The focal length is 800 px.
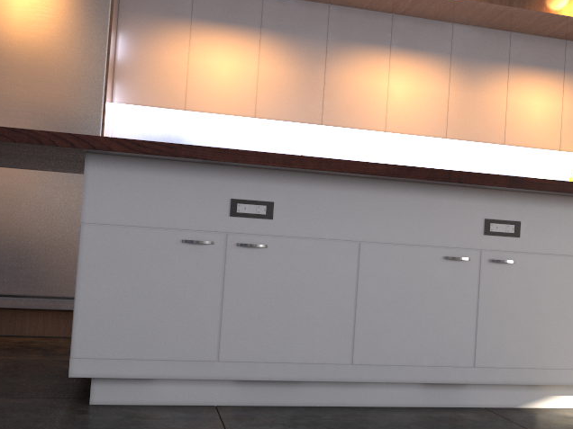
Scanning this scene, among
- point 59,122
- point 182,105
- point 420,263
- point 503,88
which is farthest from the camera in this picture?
point 503,88

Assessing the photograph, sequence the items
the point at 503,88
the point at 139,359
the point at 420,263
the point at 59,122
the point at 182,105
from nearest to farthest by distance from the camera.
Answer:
the point at 139,359
the point at 420,263
the point at 59,122
the point at 182,105
the point at 503,88

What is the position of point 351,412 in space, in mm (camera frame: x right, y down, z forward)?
(250, 760, 3039)

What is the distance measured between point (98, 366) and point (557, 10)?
4.24 m

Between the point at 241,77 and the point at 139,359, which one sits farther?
the point at 241,77

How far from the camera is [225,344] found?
119 inches

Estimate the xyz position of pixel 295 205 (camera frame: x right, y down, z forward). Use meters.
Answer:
(0.04, -0.03, 3.09)

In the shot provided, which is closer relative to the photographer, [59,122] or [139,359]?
[139,359]

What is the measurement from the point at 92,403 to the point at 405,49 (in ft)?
12.8

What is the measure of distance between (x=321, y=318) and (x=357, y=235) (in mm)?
355

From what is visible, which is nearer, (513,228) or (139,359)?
(139,359)

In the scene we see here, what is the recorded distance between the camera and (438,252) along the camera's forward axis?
318 centimetres

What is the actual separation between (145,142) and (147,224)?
1.02ft

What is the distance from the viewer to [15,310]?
499cm

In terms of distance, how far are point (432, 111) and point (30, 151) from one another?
11.8 feet

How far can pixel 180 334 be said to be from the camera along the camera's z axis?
9.84 ft

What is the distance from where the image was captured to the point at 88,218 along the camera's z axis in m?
2.96

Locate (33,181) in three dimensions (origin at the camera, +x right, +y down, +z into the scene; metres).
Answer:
(-1.47, -0.19, 4.91)

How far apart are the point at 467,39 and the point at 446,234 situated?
3295 mm

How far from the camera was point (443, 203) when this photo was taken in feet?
10.5

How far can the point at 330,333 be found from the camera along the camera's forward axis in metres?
3.09

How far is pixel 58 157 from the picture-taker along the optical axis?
10.6 ft

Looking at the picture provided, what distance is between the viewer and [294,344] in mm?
3066
